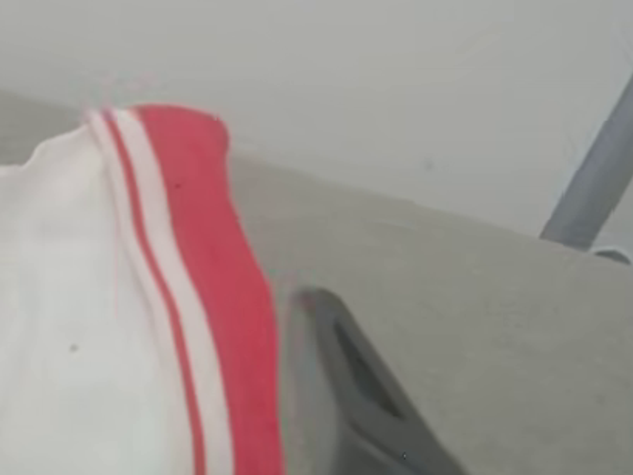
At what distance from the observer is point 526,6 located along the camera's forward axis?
586 mm

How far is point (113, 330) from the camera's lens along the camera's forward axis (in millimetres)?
189

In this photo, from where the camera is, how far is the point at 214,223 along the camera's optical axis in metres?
0.221

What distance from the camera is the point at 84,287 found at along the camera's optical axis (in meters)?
0.193

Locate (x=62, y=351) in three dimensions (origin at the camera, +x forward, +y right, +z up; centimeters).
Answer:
(18.2, -6.2, -2.9)

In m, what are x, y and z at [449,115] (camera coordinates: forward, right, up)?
(0.633, 0.099, 0.096)

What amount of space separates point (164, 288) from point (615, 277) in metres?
0.311

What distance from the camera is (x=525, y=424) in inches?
12.64

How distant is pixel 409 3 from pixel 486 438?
1.199ft

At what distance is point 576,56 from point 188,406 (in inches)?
19.97

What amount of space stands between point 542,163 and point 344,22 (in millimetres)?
195

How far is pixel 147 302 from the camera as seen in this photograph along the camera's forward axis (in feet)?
0.636

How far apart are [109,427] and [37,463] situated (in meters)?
0.019

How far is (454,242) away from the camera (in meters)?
0.417

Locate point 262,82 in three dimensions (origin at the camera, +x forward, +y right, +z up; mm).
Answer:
(611, -43, 123)

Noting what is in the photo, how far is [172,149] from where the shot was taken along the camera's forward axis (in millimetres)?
230

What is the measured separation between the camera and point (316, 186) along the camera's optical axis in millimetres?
423

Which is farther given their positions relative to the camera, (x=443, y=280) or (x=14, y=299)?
(x=443, y=280)

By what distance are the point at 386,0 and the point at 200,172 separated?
1.271 feet
